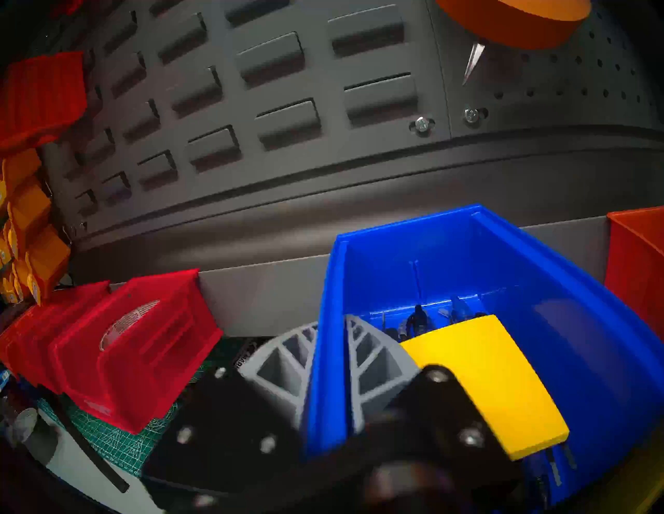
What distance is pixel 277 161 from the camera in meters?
0.208

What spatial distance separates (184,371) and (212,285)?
82 mm

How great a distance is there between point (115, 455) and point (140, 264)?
266mm

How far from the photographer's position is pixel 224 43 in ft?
0.566

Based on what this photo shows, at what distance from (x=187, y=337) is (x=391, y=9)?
0.309 metres

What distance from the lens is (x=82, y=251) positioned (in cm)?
32.3

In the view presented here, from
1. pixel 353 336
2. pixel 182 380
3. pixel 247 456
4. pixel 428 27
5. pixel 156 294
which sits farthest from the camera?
pixel 156 294

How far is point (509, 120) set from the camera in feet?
0.529

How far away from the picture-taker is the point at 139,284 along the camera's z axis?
0.834 ft

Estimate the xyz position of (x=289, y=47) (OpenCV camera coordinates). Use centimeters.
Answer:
(-2.8, -15.4, 16.7)

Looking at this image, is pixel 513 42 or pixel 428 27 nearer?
pixel 513 42

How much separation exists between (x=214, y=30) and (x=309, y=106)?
4.09 inches

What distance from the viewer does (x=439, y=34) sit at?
0.146 metres

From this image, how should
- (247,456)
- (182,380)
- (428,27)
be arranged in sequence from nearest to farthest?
(247,456) < (428,27) < (182,380)

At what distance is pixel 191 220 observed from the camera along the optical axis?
0.255 m

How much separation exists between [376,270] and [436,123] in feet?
0.386

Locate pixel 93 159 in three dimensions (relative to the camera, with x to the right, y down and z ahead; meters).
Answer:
(-0.269, -0.110, 0.241)

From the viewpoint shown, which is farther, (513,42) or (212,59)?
(212,59)

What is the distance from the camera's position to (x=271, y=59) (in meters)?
0.173

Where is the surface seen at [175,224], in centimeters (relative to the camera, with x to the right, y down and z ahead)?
(-16.6, -3.3, 26.3)

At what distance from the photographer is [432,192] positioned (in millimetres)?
273

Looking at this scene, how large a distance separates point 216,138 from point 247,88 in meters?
0.049

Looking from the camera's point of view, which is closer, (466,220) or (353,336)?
(353,336)
